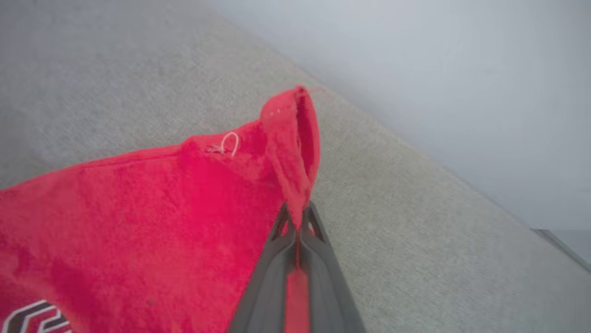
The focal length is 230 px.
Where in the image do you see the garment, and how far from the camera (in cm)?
(138, 212), 17.5 cm

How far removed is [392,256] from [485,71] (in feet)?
0.758

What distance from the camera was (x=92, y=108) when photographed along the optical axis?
0.217 m

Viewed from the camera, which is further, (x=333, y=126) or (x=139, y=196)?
(x=333, y=126)

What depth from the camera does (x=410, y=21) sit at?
9.70 inches

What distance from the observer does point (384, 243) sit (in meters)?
0.187

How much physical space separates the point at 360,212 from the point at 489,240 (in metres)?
0.115

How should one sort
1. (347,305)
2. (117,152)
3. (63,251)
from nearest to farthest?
(347,305), (63,251), (117,152)

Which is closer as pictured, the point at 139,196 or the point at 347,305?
the point at 347,305

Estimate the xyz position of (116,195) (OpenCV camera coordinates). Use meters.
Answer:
(-0.142, 0.009, 0.177)

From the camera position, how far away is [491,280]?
0.181 metres

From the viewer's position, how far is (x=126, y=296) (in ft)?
0.523

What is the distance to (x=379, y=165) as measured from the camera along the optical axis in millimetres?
207

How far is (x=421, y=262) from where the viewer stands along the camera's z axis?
183 mm

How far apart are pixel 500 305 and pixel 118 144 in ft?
1.169

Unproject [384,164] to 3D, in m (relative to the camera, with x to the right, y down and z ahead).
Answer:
(0.081, -0.018, 0.207)

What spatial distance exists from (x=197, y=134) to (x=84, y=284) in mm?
144

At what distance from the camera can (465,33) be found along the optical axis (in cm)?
22.3
